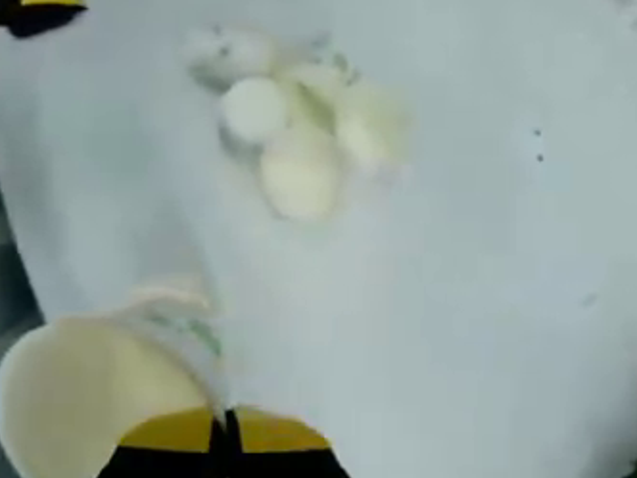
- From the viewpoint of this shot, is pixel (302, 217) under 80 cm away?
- yes
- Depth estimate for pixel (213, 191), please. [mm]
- approx. 382 mm
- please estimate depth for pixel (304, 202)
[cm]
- approx. 32.5 cm
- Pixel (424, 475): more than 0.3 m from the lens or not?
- yes
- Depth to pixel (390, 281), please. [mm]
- approx. 409 mm
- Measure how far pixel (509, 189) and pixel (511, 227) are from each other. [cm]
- approx. 4.4 cm
